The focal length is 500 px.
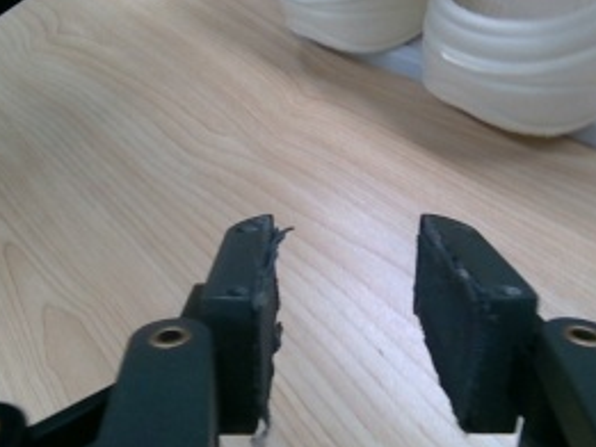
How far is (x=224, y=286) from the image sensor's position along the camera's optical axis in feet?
0.255

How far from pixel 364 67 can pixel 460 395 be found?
23.4 cm

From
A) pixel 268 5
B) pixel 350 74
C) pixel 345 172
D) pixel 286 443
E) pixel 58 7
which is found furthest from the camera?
pixel 58 7

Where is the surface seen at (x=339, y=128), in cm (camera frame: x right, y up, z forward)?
(2.2, 5.0, 26.2)

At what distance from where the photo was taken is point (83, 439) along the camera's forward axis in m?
0.066

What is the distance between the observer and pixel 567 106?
191 millimetres

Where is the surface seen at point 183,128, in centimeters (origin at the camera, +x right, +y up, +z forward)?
(-6.7, 5.6, 29.6)

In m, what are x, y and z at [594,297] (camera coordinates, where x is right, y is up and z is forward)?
(0.110, -0.027, 0.180)

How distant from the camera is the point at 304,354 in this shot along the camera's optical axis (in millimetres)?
199

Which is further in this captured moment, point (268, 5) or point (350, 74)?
point (268, 5)

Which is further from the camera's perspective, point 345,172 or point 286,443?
point 345,172

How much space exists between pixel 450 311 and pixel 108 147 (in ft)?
0.883

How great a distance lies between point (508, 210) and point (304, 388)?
11.2 cm

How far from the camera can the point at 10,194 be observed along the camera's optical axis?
0.306 meters

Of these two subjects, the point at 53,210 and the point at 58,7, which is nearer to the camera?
the point at 53,210

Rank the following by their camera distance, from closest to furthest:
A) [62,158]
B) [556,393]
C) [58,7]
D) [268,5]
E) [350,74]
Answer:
[556,393] < [350,74] < [62,158] < [268,5] < [58,7]

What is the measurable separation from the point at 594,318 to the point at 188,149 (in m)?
0.216

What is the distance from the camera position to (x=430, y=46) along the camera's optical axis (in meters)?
0.206

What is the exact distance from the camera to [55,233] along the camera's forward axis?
27.6 centimetres

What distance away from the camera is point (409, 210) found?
0.222 meters

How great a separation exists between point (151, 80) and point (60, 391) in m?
0.202

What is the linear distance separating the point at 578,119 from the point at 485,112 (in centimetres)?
3.7

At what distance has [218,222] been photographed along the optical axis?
24.9 centimetres
